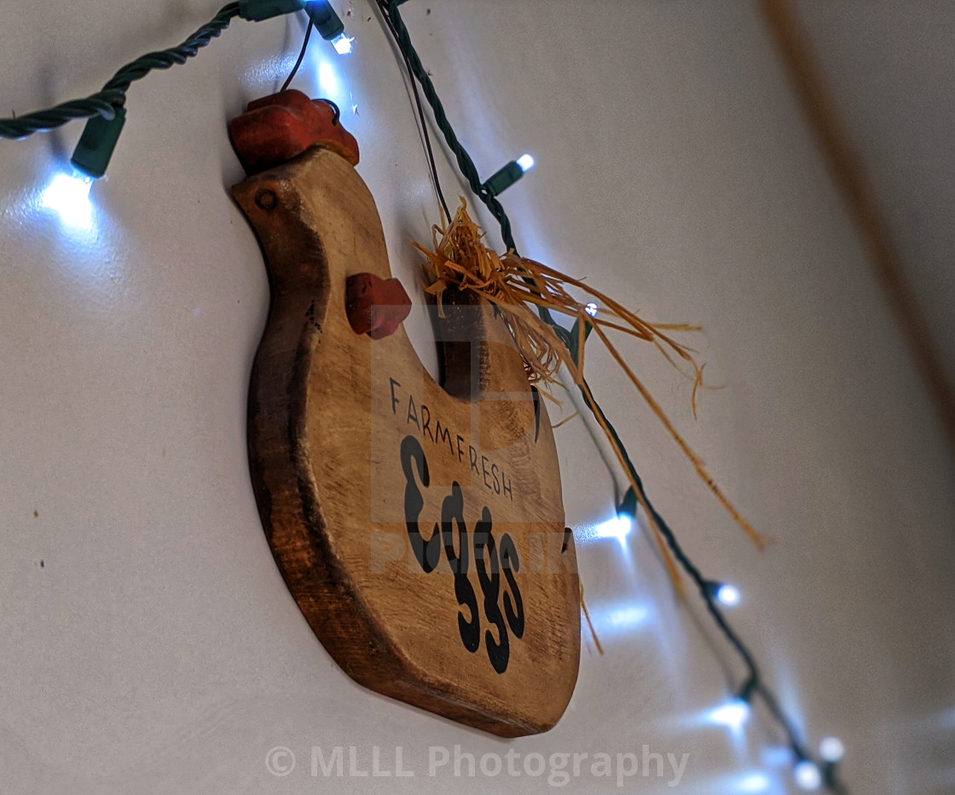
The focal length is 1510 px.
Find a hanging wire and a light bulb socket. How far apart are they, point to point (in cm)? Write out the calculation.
Hanging wire: pixel (300, 56), depth ≈ 53.3 cm
Light bulb socket: pixel (97, 144), depth ≈ 43.6 cm
Difference across the image ≈ 6.7 cm
Depth difference = 53.3 − 43.6 = 9.7 cm
Distance = √(difference across the image² + depth difference²) = √(6.7² + 9.7²) = 11.8 cm
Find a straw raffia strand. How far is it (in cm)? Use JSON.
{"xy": [543, 342], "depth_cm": 63.2}
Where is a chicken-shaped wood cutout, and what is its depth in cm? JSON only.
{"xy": [397, 453], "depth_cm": 51.2}
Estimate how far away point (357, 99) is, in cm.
59.5
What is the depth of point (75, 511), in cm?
41.7
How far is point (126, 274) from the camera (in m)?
0.448
